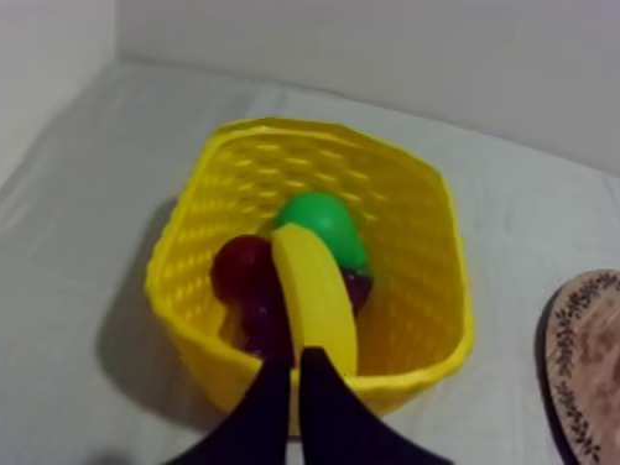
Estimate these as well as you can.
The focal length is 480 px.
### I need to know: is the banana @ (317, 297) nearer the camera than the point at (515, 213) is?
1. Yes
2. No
1

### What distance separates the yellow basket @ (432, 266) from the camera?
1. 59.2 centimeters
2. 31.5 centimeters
2

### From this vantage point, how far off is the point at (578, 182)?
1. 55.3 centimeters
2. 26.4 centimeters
1

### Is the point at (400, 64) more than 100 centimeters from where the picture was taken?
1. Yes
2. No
2

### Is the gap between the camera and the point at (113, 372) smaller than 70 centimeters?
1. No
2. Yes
2

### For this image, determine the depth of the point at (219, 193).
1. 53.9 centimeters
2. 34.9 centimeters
2

